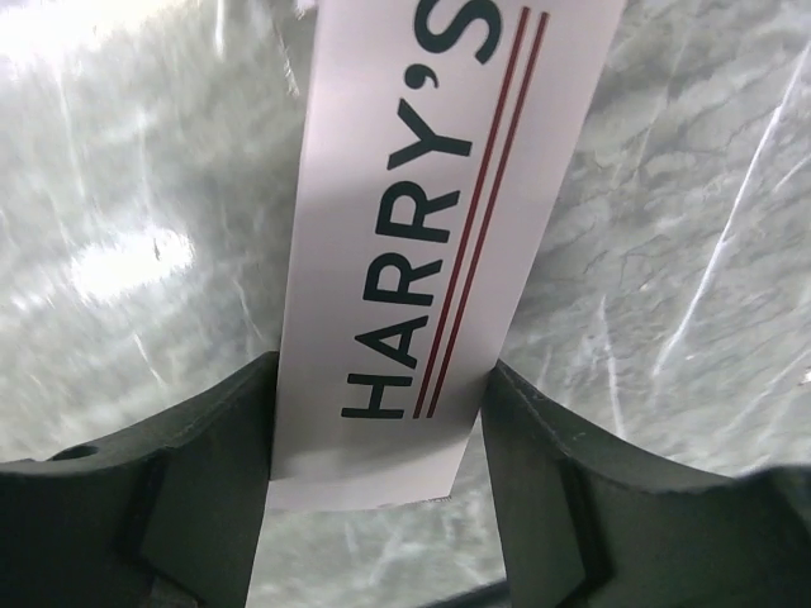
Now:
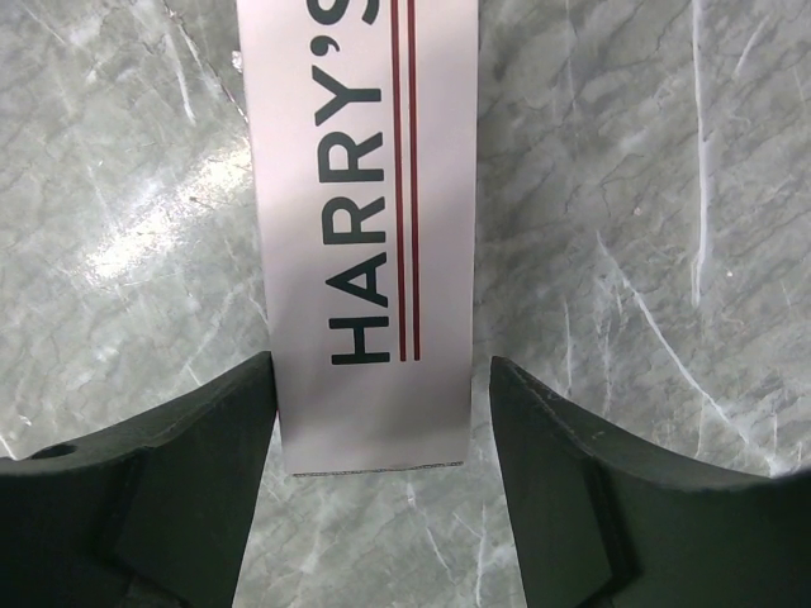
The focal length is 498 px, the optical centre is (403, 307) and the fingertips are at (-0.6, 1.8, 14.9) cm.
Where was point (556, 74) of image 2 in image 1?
[633, 137]
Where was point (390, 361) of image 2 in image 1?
[402, 418]
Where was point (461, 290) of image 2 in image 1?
[490, 357]
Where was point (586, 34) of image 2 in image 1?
[675, 107]
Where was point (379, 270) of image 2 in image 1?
[416, 332]
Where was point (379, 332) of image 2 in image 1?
[399, 391]
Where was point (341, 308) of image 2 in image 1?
[365, 364]
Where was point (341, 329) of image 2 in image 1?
[359, 385]
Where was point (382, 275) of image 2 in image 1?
[417, 338]
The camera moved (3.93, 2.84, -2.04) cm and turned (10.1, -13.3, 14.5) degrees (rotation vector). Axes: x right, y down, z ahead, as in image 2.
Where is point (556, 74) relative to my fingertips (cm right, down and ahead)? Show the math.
In image 1: (633, 137)
Lens distortion: small
Without the rotation = (633, 137) rotated by (-10.1, 13.3, -14.5) degrees = (727, 144)
Parallax in x = 727 - 556 = 171 px
Pixels from centre = 727 - 403 = 324 px
Depth = (focal length * move right - pixels from centre * move ahead) / parallax = (498 * 3.93 - 324 * (-2.04)) / 171 = (1957.14 - (-660.96)) / 171 = 2618.1 / 171 = 15.3 cm
Right of the camera = (x - centre x) * depth / focal length = (556 - 403) * 15.3 / 498 = 4.7 cm
Down from the camera = (y - centre y) * depth / focal length = (74 - 307) * 15.3 / 498 = -7.2 cm
From the fingertips = (right, down, depth) - fingertips = (4.7, -7.2, 15.3) - (-0.6, 1.8, 14.9) = (5.3, -9.0, 0.4) cm
Between the fingers? no
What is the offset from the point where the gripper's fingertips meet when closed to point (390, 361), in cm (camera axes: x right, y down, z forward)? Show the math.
In image 1: (402, 418)
Lens distortion: small
Without the rotation = (402, 418) rotated by (-10.1, 13.3, -14.5) degrees = (565, 501)
Parallax in x = 565 - 390 = 175 px
Pixels from centre = 565 - 403 = 162 px
Depth = (focal length * move right - pixels from centre * move ahead) / parallax = (498 * 3.93 - 162 * (-2.04)) / 175 = (1957.14 - (-330.48)) / 175 = 2287.62 / 175 = 13.1 cm
Right of the camera = (x - centre x) * depth / focal length = (390 - 403) * 13.1 / 498 = -0.3 cm
Down from the camera = (y - centre y) * depth / focal length = (361 - 307) * 13.1 / 498 = 1.4 cm
From the fingertips = (right, down, depth) - fingertips = (-0.3, 1.4, 13.1) - (-0.6, 1.8, 14.9) = (0.3, -0.4, -1.8) cm
Between the fingers? maybe
